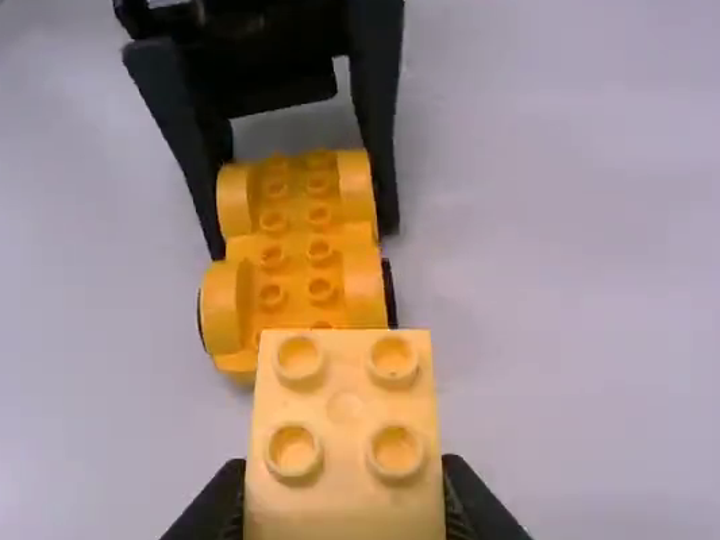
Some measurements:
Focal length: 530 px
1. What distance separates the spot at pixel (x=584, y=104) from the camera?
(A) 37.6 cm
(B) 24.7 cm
B
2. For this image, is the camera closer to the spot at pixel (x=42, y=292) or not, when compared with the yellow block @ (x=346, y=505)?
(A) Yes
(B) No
B
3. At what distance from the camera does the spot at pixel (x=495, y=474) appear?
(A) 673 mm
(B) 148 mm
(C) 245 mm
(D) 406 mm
B
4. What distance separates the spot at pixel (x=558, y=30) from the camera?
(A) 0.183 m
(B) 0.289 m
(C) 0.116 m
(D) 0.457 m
B
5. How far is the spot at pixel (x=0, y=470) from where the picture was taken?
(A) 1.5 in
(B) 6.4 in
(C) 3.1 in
B
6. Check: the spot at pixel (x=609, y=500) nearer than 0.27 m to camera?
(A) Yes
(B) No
A
